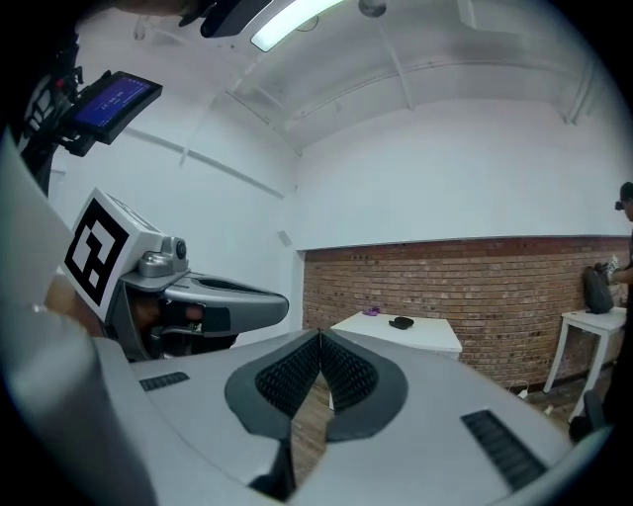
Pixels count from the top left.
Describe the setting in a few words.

Indoor room with white and brick walls.

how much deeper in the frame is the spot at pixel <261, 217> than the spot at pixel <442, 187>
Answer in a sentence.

The depth gap between the spot at pixel <442, 187> and the farther spot at pixel <261, 217> is 0.66 meters.

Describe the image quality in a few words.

Wide fisheye view, slightly soft, with dark corners.

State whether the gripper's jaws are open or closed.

The gripper appears closed, with its fingertips meeting.

